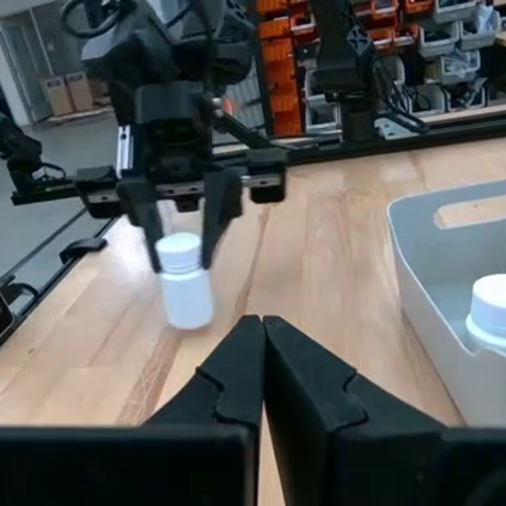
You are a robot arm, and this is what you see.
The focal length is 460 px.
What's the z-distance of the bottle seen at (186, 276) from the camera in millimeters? approximately 353mm
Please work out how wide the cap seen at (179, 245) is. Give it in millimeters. approximately 32mm
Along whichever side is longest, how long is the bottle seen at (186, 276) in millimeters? approximately 78mm
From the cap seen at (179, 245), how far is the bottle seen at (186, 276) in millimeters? approximately 25mm
